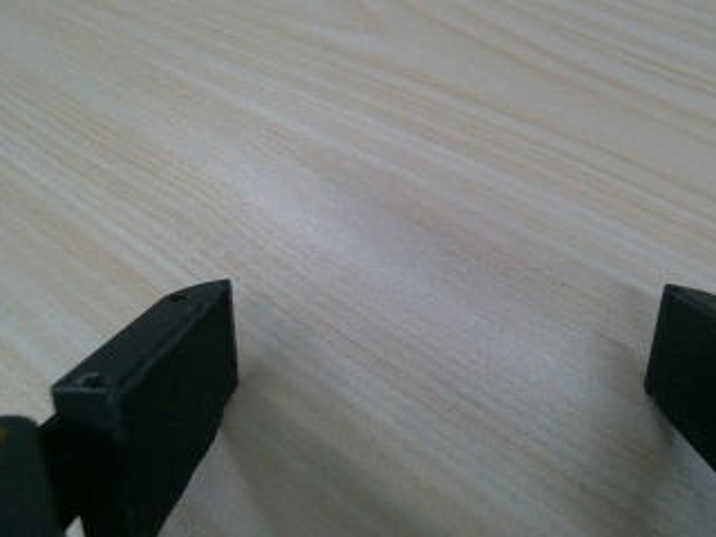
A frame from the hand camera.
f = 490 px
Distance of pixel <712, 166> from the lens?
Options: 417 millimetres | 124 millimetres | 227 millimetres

124 millimetres

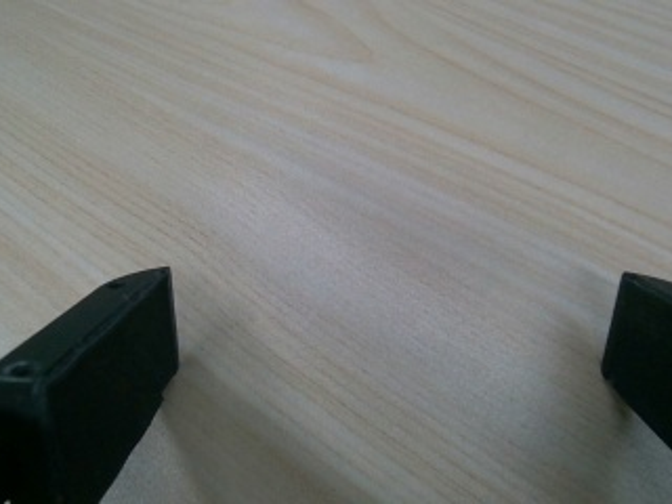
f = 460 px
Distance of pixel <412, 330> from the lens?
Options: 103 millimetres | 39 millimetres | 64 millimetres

103 millimetres

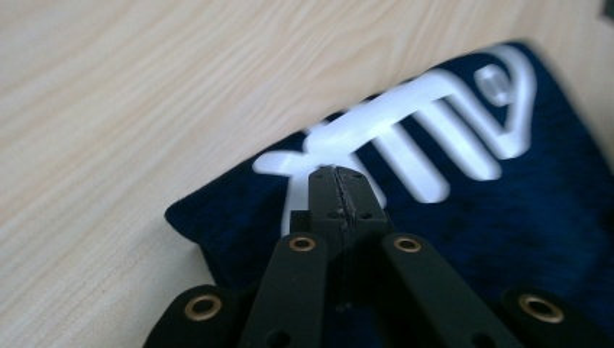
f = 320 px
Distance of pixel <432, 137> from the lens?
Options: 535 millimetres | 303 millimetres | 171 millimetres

171 millimetres

